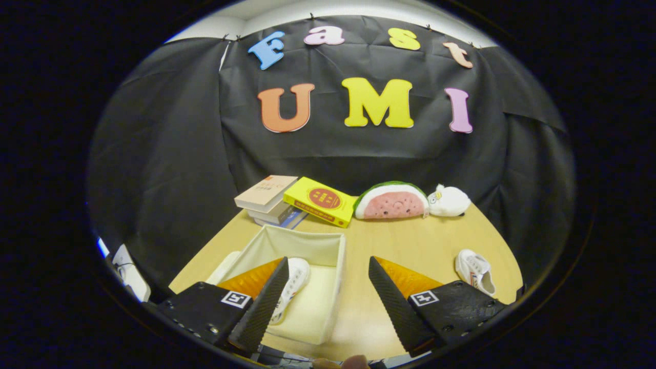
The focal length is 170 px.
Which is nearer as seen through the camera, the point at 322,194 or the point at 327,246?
the point at 327,246

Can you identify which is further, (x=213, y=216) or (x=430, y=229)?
(x=213, y=216)

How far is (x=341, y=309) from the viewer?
261mm

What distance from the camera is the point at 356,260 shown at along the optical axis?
16.68 inches

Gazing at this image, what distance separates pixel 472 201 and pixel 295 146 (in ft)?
3.985

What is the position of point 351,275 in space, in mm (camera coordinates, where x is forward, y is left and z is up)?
(365, -48, -262)

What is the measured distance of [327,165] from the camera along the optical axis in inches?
34.01

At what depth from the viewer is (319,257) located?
35.8 centimetres

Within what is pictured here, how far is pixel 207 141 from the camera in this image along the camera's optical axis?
0.703 meters

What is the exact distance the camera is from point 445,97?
605 mm

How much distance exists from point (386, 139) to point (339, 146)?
243 millimetres

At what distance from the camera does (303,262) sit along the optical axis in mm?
347

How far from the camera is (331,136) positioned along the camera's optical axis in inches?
31.69

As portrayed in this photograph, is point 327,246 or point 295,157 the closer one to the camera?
point 327,246

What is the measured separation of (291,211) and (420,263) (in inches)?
19.78

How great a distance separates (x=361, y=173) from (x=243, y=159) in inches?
27.95

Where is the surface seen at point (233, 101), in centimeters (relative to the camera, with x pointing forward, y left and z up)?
(71.5, 59.3, 58.8)
